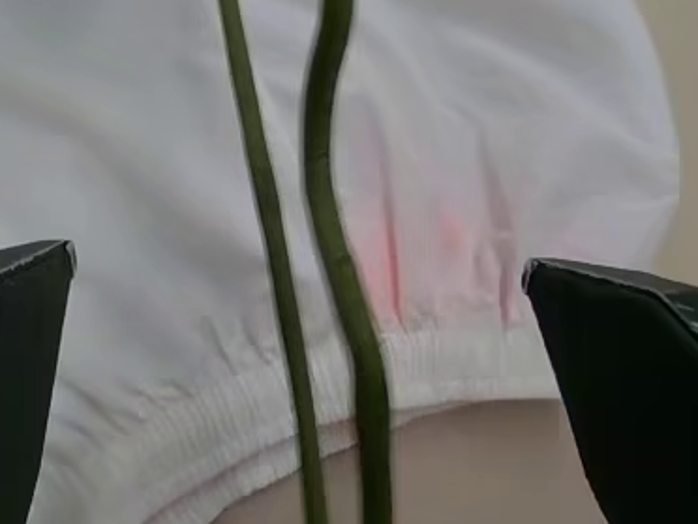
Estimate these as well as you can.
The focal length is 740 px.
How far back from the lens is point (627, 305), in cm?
Close to 8.2 centimeters.
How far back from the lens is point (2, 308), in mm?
The depth is 70 millimeters.
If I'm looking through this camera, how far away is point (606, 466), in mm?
Approximately 86 millimeters.
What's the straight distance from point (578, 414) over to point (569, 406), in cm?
roughly 0.3 centimeters
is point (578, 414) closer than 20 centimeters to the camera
yes
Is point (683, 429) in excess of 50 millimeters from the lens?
yes
